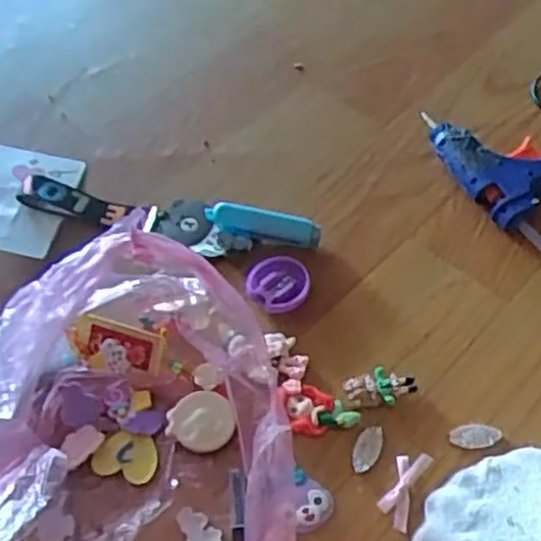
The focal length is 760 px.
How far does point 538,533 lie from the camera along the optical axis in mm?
375

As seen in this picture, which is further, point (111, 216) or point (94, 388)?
point (111, 216)

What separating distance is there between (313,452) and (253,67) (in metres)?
0.358

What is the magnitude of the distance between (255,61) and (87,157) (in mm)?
175

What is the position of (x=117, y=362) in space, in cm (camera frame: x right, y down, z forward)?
(-9.3, 5.6, 46.4)

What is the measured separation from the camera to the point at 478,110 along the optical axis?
0.612 metres

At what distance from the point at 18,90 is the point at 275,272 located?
0.308m

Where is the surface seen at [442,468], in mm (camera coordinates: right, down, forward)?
(97, 112, 428)

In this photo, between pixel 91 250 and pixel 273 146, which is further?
pixel 273 146

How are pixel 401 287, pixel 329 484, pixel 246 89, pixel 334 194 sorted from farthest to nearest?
pixel 246 89 → pixel 334 194 → pixel 401 287 → pixel 329 484

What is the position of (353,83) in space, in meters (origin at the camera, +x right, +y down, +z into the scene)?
(0.070, -0.158, 0.642)

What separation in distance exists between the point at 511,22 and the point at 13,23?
45.4cm

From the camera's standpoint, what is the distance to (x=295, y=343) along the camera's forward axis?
0.477 metres

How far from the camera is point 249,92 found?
634mm

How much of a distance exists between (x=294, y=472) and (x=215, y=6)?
0.473 metres

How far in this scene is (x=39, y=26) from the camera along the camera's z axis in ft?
2.336

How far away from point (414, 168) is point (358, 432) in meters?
0.229

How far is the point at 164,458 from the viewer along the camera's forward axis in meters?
0.432

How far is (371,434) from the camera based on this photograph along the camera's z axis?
1.447 ft

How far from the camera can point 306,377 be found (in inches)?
18.11

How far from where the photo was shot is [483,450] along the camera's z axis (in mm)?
433

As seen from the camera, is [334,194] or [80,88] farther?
[80,88]

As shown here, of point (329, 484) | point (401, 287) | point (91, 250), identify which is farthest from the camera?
point (401, 287)
